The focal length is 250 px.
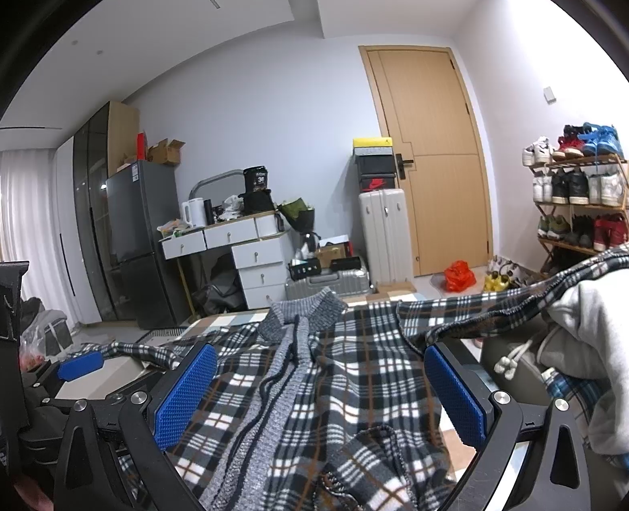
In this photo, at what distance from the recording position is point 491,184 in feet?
5.521

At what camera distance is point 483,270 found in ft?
5.685

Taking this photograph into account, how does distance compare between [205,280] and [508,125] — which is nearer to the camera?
[508,125]

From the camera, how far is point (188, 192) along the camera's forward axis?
203.3 centimetres

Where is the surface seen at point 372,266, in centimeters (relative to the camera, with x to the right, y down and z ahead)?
(36.0, 6.7, 151.5)

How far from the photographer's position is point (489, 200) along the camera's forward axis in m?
1.721

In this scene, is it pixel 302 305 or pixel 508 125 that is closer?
pixel 302 305

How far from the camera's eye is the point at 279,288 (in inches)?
64.98

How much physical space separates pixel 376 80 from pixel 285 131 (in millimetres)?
901

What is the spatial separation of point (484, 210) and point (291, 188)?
1665mm

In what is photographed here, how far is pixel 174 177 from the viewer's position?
199.7 cm

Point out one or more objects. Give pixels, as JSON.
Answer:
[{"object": "pale hoodie", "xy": [596, 322]}]

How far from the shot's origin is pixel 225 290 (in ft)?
5.785

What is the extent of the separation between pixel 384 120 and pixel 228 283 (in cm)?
178.6

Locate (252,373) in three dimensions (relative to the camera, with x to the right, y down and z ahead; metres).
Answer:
(-0.110, 0.205, 0.390)

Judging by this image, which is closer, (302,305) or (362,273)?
(302,305)

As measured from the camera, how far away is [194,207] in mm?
1579

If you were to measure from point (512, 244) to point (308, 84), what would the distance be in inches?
84.73
